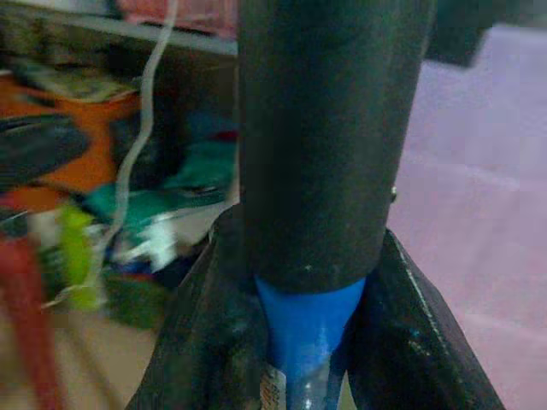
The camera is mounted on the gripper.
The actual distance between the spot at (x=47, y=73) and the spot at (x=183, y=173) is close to 42.7 cm.
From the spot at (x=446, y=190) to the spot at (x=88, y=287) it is 89.6 cm.
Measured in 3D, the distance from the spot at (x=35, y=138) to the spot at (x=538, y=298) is 46.3 cm.
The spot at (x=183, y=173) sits 78.6 cm from the camera.
